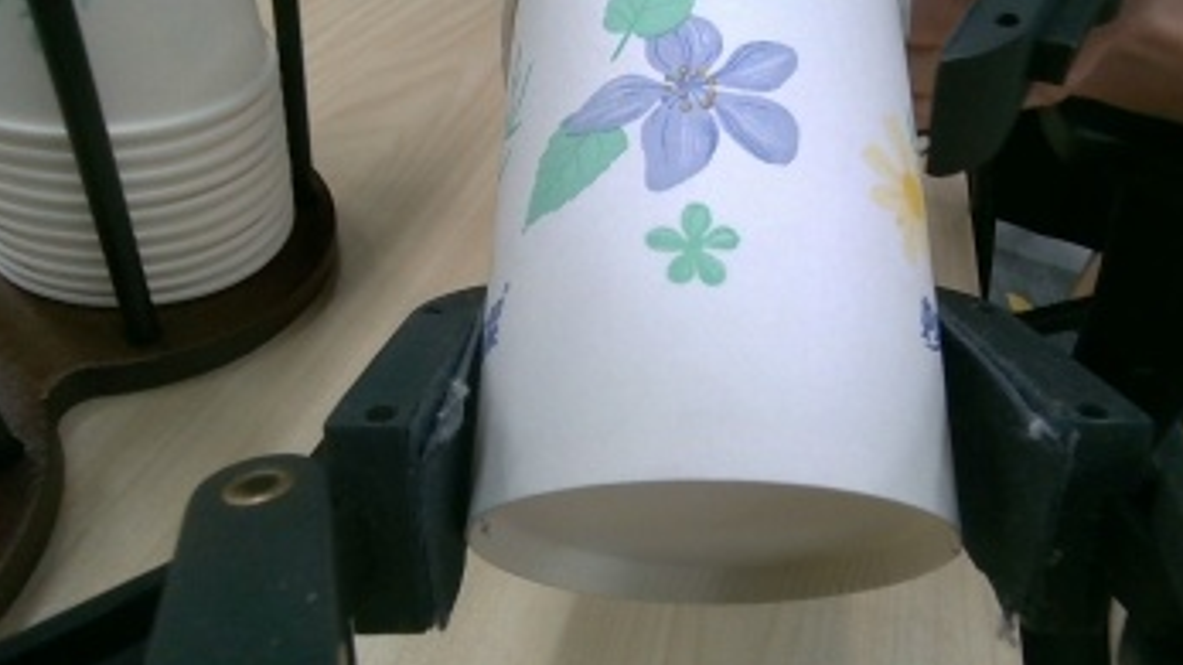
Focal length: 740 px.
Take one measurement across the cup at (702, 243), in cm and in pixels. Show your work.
True size ≈ 4.6 cm
Edges: (496, 243), (925, 243)
Size in pixels = 925 − 496 = 429 px
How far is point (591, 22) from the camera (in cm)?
8.0
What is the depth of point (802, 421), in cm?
6.3
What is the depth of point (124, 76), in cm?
14.8
